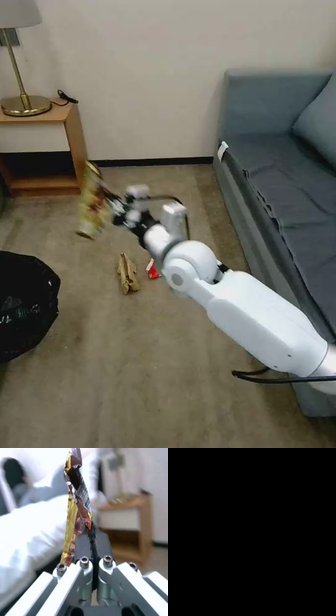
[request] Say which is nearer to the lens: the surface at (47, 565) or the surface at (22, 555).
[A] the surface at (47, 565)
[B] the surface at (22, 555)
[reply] B
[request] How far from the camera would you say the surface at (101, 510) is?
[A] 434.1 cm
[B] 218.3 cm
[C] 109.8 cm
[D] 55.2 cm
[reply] C
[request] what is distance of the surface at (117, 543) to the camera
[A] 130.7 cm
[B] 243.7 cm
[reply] A
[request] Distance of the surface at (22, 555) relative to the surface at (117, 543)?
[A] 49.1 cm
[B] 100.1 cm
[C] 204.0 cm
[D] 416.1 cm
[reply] B
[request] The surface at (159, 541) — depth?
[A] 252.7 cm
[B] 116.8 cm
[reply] B
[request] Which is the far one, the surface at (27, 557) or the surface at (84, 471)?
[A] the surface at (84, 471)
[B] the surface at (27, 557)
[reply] A
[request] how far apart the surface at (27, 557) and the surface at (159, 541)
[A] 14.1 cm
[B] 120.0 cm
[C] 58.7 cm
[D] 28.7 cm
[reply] B
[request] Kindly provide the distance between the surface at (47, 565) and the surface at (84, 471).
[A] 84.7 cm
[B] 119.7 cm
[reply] A
